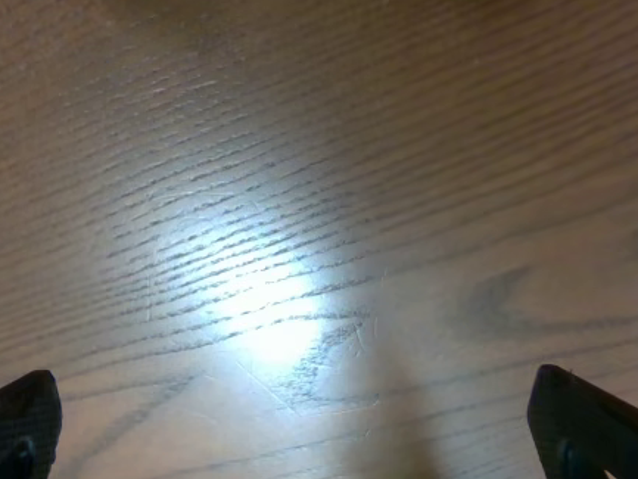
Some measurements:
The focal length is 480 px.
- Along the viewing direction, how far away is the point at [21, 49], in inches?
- Around 6.2 inches.
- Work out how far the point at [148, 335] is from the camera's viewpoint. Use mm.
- Approximately 211 millimeters.
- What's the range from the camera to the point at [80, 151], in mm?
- Somewhere near 174 millimeters.
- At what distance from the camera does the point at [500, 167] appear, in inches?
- 7.6 inches.
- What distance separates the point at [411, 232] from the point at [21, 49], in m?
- 0.161 meters or so.
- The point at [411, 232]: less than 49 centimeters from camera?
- yes
